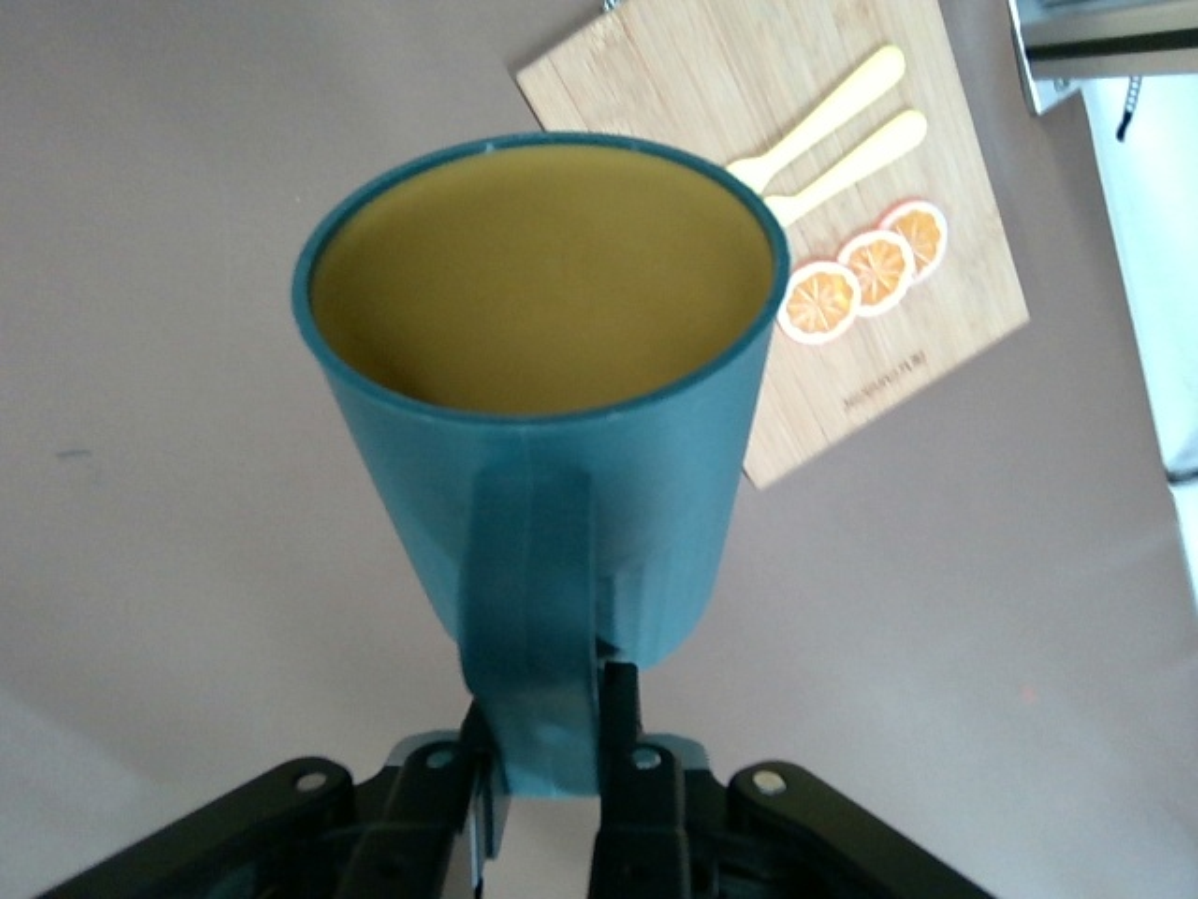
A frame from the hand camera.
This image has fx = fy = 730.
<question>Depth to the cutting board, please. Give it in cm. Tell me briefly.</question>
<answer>That's 42.3 centimeters.</answer>
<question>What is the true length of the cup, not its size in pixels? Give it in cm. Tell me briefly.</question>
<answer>I'd put the cup at 10.8 centimeters.</answer>
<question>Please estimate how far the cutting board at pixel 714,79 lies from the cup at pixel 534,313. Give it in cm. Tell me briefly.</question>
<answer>roughly 33.2 centimeters</answer>
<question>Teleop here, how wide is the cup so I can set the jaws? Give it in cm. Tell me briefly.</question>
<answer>Something like 6.4 centimeters.</answer>
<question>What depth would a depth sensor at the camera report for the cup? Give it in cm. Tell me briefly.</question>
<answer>Looks like 16.3 centimeters.</answer>
